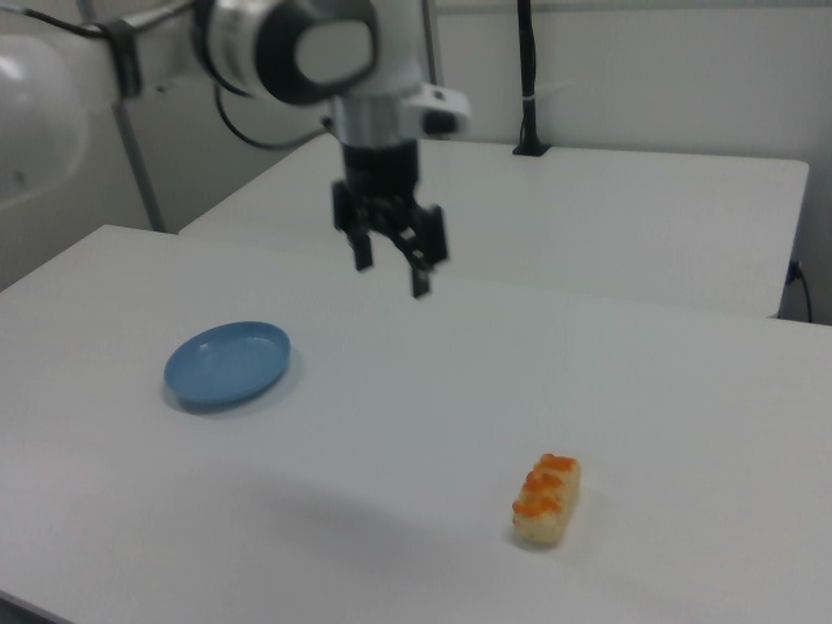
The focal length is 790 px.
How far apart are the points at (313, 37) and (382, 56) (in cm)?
8.5
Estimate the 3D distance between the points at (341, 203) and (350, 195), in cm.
1.4
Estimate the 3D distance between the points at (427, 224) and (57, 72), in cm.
34.3
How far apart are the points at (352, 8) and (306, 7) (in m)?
0.04
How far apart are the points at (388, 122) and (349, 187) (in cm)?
8.6
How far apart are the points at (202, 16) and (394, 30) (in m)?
0.16
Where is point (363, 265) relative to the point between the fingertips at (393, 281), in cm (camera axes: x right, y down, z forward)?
-3.3, -1.8, 2.2
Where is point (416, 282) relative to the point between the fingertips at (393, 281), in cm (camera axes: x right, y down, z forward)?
2.5, 0.3, -4.8
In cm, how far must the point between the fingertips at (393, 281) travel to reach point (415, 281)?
5.5
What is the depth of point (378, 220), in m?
0.78
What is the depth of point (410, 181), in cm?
75.5
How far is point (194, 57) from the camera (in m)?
0.68
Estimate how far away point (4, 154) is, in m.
0.49
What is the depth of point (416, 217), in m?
0.75
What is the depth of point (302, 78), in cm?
61.7
